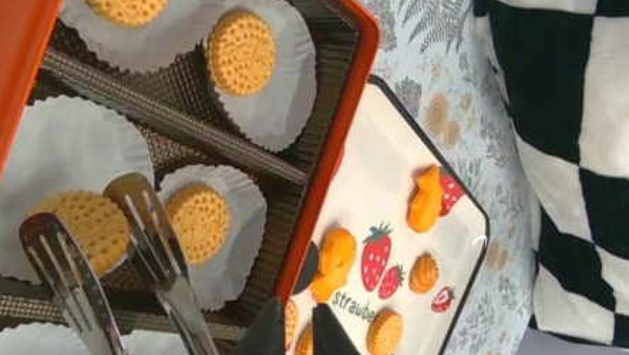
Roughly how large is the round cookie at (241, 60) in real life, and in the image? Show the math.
True size ~ 4.7 cm
Edges: (241, 12), (241, 96)
Apparent size = 96 - 12 = 84 px
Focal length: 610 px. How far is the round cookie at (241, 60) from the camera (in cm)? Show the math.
Depth = focal length * true size / apparent size = 610 * 4.7 / 84 = 34.1 cm
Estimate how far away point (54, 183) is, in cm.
30.3
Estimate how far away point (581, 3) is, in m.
0.516
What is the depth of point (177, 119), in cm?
30.2
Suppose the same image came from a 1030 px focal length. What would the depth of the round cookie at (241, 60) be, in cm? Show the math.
Depth = focal length * true size / apparent size = 1030 * 4.7 / 84 = 57.6 cm
